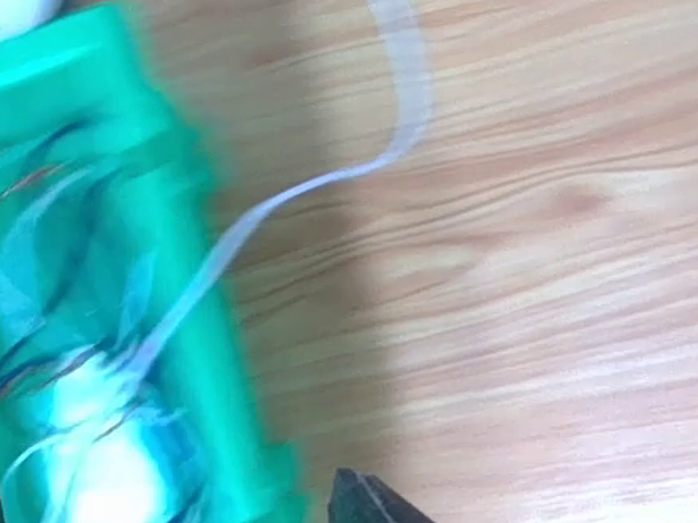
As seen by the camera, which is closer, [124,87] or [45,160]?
[124,87]

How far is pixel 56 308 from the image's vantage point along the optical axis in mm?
306

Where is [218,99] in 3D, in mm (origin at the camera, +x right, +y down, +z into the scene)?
(-39, -47, 305)

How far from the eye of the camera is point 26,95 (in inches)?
9.24

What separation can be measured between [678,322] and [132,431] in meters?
0.159

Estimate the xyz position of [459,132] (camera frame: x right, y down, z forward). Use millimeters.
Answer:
(29, -35, 301)

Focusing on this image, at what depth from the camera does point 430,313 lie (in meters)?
0.304

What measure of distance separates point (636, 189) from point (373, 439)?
10.0cm

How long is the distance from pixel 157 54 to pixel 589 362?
0.152 m

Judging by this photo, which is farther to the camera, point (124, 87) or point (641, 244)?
point (641, 244)

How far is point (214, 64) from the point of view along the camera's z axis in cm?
30.5

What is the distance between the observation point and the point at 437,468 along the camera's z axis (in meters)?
0.306

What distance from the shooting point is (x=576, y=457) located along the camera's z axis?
0.303 meters

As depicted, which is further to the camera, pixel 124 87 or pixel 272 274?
pixel 272 274

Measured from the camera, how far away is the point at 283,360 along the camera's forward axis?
307 millimetres

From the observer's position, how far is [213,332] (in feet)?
0.760

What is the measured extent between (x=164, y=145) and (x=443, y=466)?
0.133m

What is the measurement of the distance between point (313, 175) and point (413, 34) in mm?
47

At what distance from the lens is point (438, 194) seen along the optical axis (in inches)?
11.89

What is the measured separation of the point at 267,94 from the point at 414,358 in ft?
0.289

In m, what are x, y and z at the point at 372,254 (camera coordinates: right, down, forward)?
(0.005, -0.001, 0.304)
